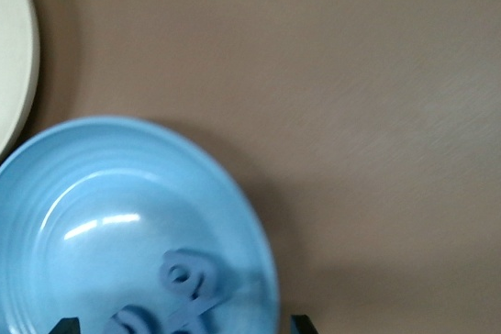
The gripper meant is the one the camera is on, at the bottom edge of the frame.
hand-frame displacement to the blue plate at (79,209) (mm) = left by 72; up by 40; forward by 70
